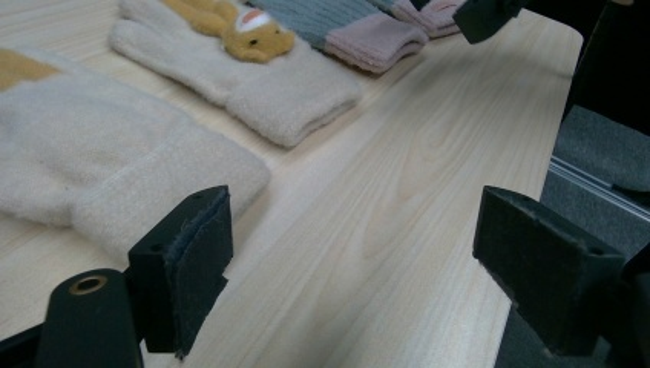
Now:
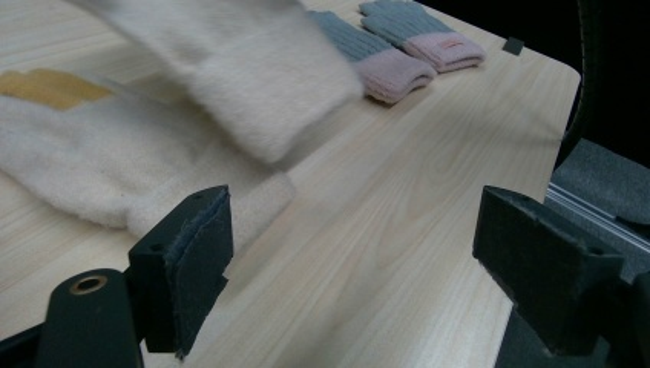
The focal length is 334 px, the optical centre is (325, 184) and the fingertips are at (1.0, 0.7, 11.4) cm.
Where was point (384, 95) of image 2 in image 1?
[370, 64]
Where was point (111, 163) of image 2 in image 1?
[51, 151]
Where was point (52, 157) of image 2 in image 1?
out of view
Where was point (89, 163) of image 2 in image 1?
[25, 152]
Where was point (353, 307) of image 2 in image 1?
[338, 302]
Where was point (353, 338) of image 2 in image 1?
[338, 337]
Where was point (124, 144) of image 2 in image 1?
[67, 129]
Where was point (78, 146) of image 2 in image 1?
[12, 133]
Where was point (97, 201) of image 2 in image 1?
[35, 197]
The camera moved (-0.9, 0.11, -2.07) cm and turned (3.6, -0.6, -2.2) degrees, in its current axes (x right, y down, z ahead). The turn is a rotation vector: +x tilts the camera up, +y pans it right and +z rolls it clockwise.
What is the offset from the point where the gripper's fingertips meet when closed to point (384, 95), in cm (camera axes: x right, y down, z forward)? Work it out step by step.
Match in image 1: (370, 64)
Lens distortion: small
With the camera's turn undone = (370, 64) rotated by (-3.6, 0.6, 2.2) degrees = (377, 89)
Parallax in x = 377 - 384 = -7 px, too small to triangulate
Depth ~ 26.2 cm
Right of the camera = (x - centre x) * depth / focal length = (384 - 325) * 26.2 / 334 = 4.6 cm
Down from the camera = (y - centre y) * depth / focal length = (95 - 184) * 26.2 / 334 = -7.0 cm
From the fingertips = (right, down, depth) - fingertips = (4.6, -7.0, 26.2) - (1.0, 0.7, 11.4) = (3.6, -7.7, 14.8) cm
Between the fingers? no
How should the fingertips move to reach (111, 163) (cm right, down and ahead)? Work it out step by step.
Match in image 1: (51, 151)
Lens distortion: small
With the camera's turn undone = (51, 151) rotated by (-3.6, 0.6, 2.2) degrees = (59, 162)
Parallax in x = 59 - 111 = -52 px
Pixels from centre = 59 - 325 = -266 px
Depth = (focal length * move right - pixels from centre * move ahead) / parallax = (334 * (-0.9) - (-266) * (-2.07)) / (-52) = (-300.6 - 550.62) / (-52) = -851.22 / (-52) = 16.4 cm
Right of the camera = (x - centre x) * depth / focal length = (111 - 325) * 16.4 / 334 = -10.5 cm
Down from the camera = (y - centre y) * depth / focal length = (163 - 184) * 16.4 / 334 = -1.0 cm
From the fingertips = (right, down, depth) - fingertips = (-10.5, -1.0, 16.4) - (1.0, 0.7, 11.4) = (-11.5, -1.7, 5.0) cm
Between the fingers? no
